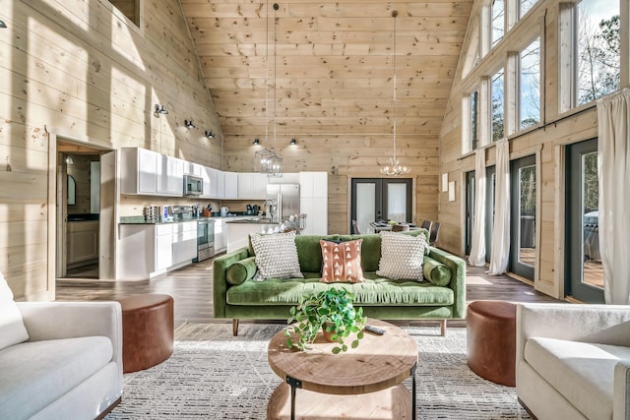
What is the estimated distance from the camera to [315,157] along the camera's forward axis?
906 centimetres

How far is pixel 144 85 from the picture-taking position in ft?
18.3

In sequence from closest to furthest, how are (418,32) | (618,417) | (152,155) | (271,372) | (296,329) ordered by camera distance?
(618,417) < (296,329) < (271,372) < (152,155) < (418,32)

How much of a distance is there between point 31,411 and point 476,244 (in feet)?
21.3

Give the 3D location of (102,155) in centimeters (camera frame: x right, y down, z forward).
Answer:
(-325, -83, 495)

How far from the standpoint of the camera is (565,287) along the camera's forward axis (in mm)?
4047

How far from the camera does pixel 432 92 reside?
308 inches

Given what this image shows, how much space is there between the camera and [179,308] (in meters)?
3.75

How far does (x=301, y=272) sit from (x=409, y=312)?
114 centimetres

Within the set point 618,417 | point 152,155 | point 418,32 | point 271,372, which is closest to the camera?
point 618,417

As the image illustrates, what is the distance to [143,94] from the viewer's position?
18.2 feet

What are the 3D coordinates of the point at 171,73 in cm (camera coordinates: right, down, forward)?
(-284, -271, 640)

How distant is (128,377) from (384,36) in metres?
7.06

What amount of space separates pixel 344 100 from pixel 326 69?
1.02 meters

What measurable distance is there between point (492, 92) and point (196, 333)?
21.6ft

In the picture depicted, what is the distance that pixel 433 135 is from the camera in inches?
350

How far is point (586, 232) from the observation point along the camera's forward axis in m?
3.84

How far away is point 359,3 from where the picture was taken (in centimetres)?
622

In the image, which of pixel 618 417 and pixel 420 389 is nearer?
pixel 618 417

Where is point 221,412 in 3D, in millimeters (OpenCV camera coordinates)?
(-542, 1180, 1880)

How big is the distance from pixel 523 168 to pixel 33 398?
608 cm

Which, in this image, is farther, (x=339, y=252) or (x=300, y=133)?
(x=300, y=133)

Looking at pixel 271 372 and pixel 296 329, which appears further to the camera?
pixel 271 372
